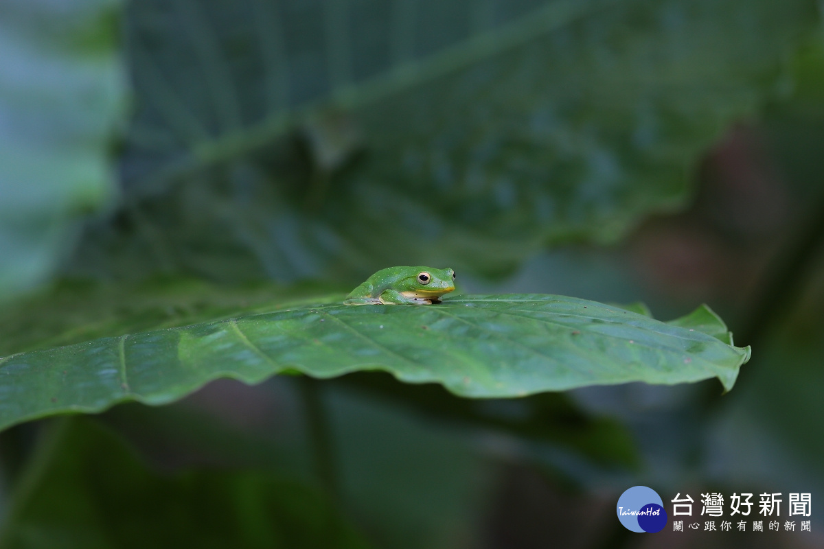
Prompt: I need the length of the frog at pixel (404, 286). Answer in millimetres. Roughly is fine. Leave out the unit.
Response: 38

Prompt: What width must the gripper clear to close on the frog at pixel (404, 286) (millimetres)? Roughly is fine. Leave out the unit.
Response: 13

